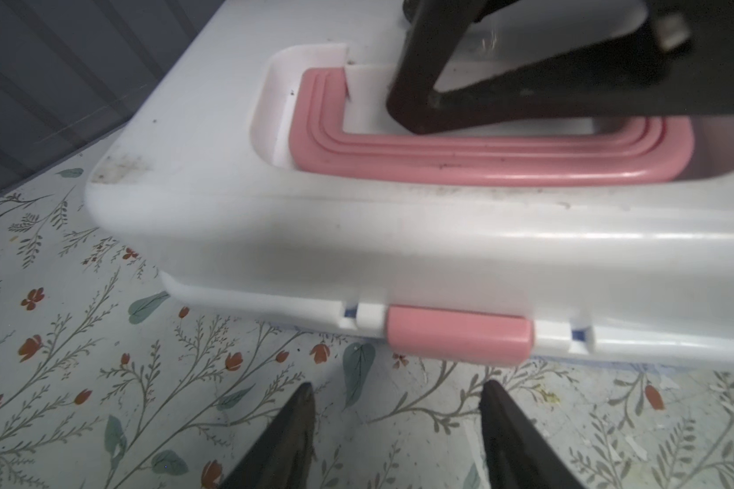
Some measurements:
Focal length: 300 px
**Find the depth of the pink latch at 471,337. Use cm. Reply in plain English.**
The distance between the lens and the pink latch at 471,337 is 10cm.

**Is the pink latch at 471,337 on the left or right of the gripper as seen in the photo? Reply in plain English.**
To reach the pink latch at 471,337, the hand has to go right.

